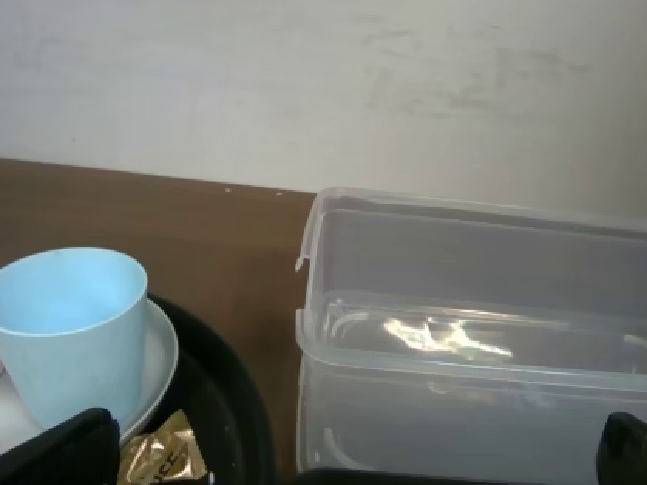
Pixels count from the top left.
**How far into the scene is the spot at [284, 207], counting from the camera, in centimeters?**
58.8cm, roughly.

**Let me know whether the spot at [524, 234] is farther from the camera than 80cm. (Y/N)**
N

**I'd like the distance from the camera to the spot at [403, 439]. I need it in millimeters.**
Its depth is about 260mm.

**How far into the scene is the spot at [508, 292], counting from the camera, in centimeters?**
Estimated at 40.8cm.

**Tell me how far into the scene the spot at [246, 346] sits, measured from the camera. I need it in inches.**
Approximately 14.6in.

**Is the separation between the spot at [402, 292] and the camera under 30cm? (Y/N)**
N

